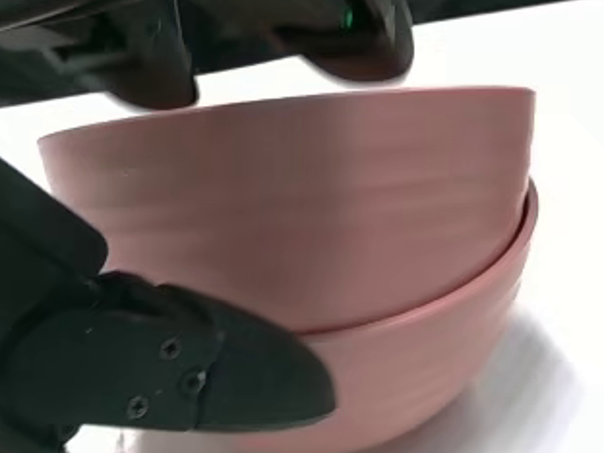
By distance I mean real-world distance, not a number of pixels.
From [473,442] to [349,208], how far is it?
3.45 inches

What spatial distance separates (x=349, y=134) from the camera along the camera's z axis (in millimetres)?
132

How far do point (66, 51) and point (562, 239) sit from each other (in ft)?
0.632

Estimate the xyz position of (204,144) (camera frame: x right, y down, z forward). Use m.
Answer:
(-0.017, -0.014, 0.130)

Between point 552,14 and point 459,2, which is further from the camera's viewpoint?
point 459,2

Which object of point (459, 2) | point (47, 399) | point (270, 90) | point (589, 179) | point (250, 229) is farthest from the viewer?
point (459, 2)

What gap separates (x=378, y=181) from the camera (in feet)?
0.455

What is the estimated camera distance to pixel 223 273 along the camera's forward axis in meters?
0.139

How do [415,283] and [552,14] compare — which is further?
[552,14]

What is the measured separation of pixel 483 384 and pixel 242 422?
11.2cm

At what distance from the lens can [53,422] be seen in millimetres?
101

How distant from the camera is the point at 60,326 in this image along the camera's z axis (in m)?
0.098

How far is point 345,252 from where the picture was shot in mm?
143

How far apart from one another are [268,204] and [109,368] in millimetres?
43

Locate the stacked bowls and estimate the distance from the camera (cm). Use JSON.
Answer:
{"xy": [318, 244], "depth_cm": 14.0}

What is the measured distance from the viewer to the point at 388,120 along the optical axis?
5.28 inches

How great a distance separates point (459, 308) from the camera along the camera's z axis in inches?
6.22

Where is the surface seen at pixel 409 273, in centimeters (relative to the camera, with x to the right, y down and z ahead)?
(2.1, 0.9, 15.0)
